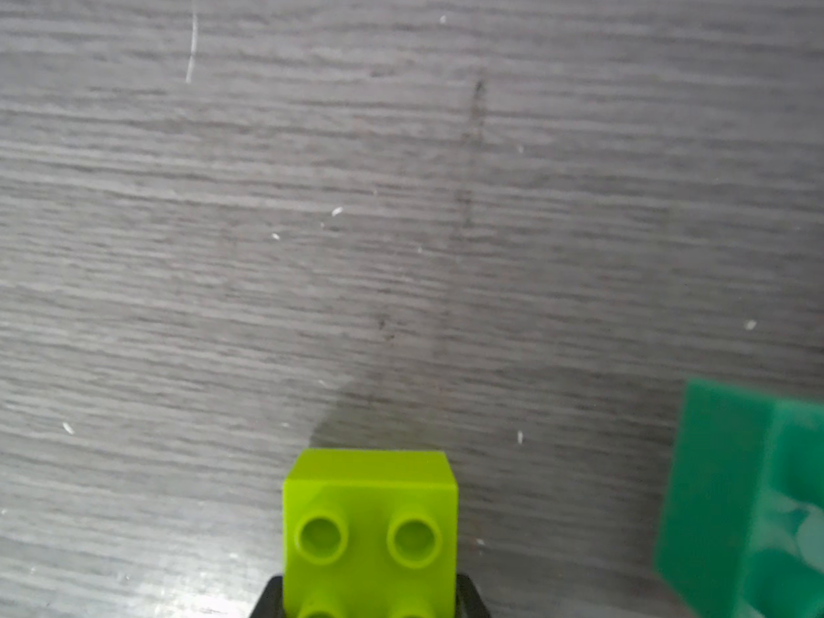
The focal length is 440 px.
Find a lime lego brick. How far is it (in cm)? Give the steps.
Location: (371, 504)
Edge pixels: (284, 592), (454, 592)
Size in the image = 454 - 284 = 170 px
Actual size ≈ 2.9 cm
Distance from the camera = focal length * actual size / size in the image = 440 * 2.9 / 170 = 7.5 cm
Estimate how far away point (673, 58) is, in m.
0.087
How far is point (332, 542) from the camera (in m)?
0.074
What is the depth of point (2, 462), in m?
0.109
